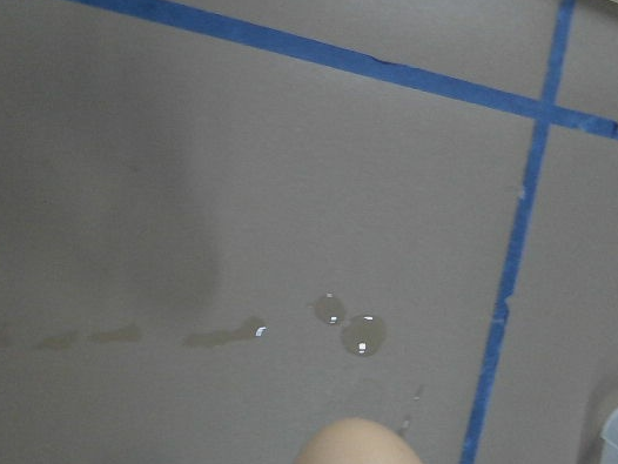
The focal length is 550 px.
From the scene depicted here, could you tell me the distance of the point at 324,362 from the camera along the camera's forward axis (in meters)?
0.273

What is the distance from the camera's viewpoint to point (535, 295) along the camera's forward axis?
1.000 ft

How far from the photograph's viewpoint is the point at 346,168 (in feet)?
0.876

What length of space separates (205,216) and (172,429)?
0.101 meters

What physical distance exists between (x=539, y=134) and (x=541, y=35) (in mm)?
51

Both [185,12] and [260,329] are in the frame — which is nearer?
[185,12]

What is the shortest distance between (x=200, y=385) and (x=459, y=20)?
220 millimetres

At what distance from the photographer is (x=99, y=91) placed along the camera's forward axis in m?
0.235

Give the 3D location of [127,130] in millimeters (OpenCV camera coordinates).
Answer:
(-78, -43, 240)

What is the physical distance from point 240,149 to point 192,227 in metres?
0.042

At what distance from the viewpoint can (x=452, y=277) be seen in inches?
11.39

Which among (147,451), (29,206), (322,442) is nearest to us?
(322,442)

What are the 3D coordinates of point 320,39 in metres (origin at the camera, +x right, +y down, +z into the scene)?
(0.005, -0.089, 0.258)

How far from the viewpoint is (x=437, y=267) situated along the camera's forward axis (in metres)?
0.286

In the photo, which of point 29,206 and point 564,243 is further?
point 564,243

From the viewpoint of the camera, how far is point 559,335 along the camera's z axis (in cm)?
31.2

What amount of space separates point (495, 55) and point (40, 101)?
21.6 centimetres

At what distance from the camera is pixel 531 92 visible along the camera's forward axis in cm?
29.0

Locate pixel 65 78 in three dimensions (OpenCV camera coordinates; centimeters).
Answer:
(-10.1, -6.4, 23.2)

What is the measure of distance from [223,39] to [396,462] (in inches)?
7.41

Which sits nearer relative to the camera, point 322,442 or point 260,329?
point 322,442

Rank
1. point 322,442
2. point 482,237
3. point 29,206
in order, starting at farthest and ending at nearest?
point 482,237
point 29,206
point 322,442

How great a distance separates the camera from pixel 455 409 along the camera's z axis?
0.297 m
